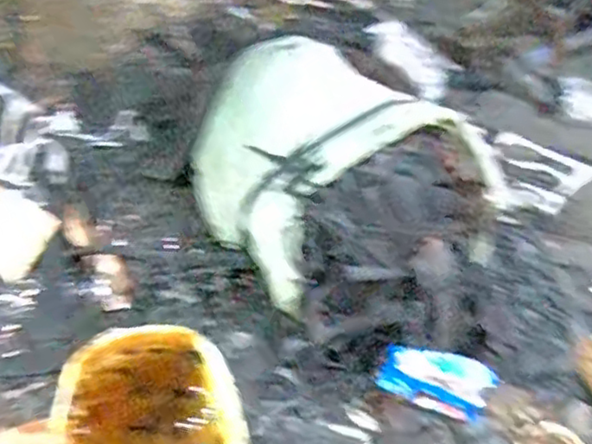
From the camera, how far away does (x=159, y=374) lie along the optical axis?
0.595 metres

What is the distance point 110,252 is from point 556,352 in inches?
40.31

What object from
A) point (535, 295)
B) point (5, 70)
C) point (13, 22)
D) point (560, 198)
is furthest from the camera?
point (13, 22)

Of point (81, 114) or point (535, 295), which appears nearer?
point (535, 295)

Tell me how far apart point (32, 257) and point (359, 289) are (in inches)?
29.64

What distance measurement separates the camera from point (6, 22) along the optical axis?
223.4 cm

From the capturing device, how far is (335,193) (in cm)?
136.9

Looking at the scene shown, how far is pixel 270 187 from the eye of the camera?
4.560 ft

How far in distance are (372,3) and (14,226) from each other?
4.412 ft

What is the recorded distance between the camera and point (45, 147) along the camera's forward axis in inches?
69.71

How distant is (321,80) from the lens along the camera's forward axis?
5.401ft

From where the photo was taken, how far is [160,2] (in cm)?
239.8

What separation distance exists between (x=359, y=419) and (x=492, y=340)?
1.082ft

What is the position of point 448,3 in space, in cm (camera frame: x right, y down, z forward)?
(49.9, -71.8, 221.3)

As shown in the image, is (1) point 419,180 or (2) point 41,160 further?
(2) point 41,160

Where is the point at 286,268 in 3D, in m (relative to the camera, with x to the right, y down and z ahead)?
(-0.019, 0.096, 1.399)

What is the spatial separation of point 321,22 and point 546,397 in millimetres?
1443

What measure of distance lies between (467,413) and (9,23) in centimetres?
185.3

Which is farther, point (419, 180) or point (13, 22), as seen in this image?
point (13, 22)

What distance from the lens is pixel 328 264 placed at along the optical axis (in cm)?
139.0

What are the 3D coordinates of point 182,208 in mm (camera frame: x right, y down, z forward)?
(-257, -30, 1558)

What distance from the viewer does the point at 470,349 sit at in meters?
1.399

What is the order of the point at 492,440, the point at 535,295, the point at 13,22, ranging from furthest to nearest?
the point at 13,22, the point at 535,295, the point at 492,440
